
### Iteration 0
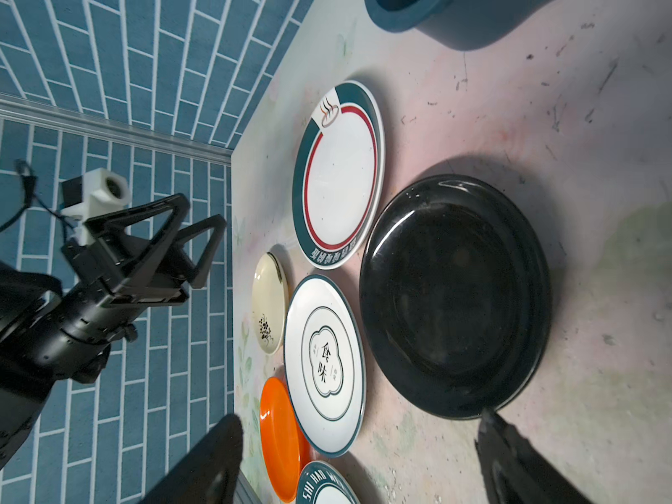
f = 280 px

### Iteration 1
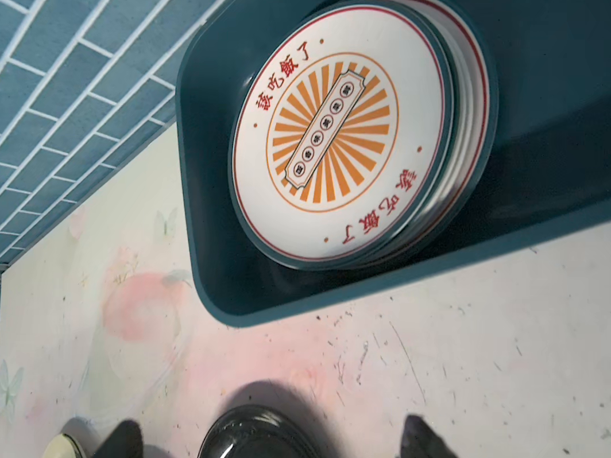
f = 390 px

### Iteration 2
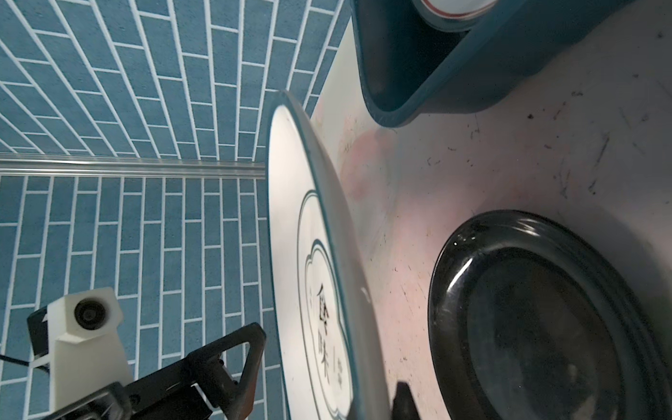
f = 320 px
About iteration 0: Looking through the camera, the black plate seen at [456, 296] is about seven inches away.
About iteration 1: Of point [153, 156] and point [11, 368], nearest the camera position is point [153, 156].
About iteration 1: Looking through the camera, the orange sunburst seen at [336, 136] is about eleven inches away.
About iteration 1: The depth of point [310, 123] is twelve inches.
